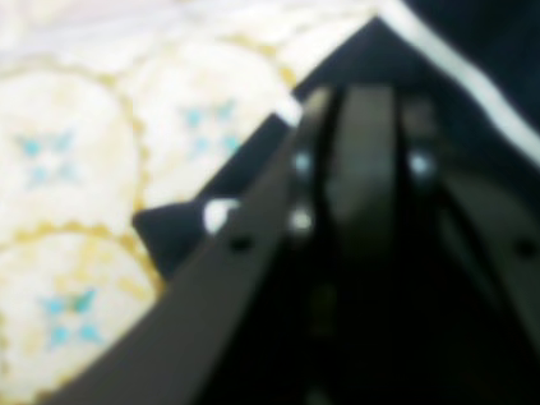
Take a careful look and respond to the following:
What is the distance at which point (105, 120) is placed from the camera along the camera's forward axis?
0.132 metres

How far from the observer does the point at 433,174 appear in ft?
0.306

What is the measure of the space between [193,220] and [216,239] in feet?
0.127

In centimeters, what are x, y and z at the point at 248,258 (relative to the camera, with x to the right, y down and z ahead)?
(-0.2, 0.6, 8.2)

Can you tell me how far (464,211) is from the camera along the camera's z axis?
0.286 ft

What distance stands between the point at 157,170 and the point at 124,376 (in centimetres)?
6.8

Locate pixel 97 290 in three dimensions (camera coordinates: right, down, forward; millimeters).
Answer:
(-30, 16, 134)

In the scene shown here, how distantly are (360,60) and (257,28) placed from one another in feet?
0.065

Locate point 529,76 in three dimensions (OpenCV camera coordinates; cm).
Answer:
(4.6, -2.2, 11.8)

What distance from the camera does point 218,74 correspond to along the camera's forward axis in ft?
0.423

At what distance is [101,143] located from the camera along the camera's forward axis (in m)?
0.132

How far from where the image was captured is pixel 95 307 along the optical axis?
13.4cm

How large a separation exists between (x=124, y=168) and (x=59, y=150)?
0.47 inches

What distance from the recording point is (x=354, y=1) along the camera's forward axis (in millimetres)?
124

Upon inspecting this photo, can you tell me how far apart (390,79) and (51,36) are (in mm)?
61

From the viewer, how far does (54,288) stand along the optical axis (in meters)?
0.134

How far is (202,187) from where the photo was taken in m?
0.129

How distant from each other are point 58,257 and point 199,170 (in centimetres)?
3.0
